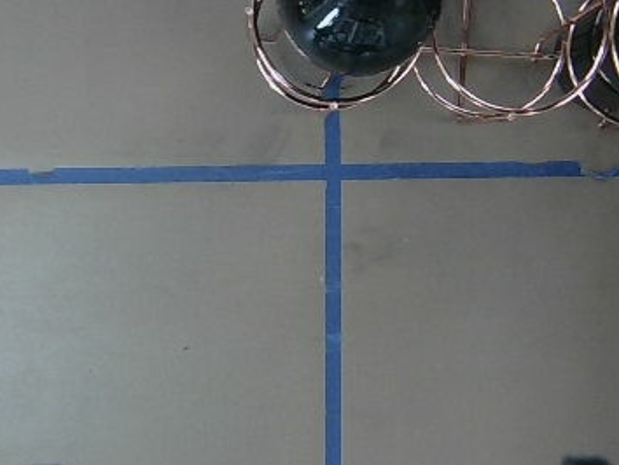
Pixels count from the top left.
### Can you tell how far point (x=184, y=69) is from the camera?
a: 0.694 m
b: 0.488 m
c: 1.408 m
d: 0.989 m
b

### how far away is point (x=614, y=352) from the camera in this shot
a: 0.519 m
b: 0.877 m
a

### depth of point (x=107, y=34)
a: 0.225 m
b: 0.483 m
c: 1.038 m
d: 2.230 m
b

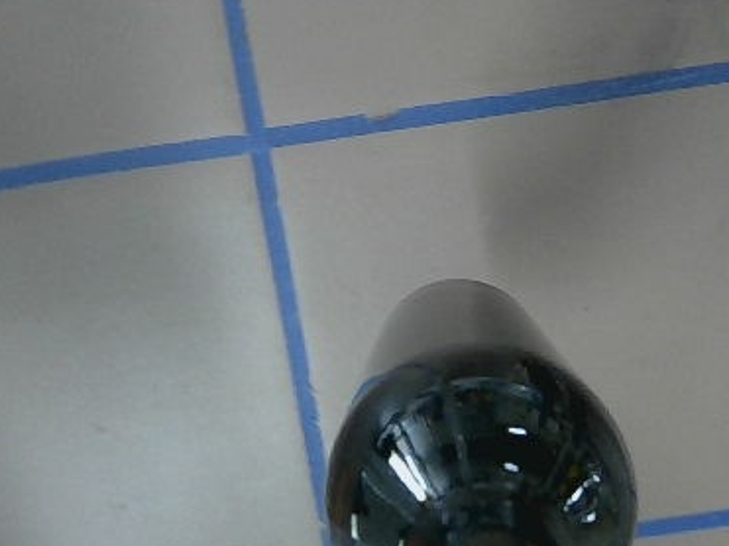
### Can you tell how far point (x=417, y=36) is from the camera?
a: 0.871 m
b: 0.438 m
b

### how far away is point (x=435, y=466) from the camera in this shot
a: 0.335 m
b: 0.108 m
c: 0.190 m
c

### depth of point (x=160, y=305)
a: 0.330 m
b: 0.472 m
b

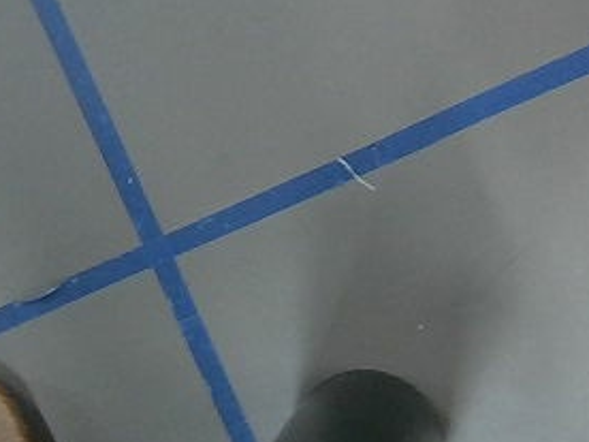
### Can you tell how far point (x=103, y=39) is from the camera?
a: 0.415 m
b: 0.195 m
c: 1.880 m
d: 0.883 m
a

### how far away is point (x=75, y=430) from the camera in this shot
a: 0.205 m
b: 0.431 m
b

### depth of point (x=438, y=327)
a: 0.403 m
b: 0.223 m
a

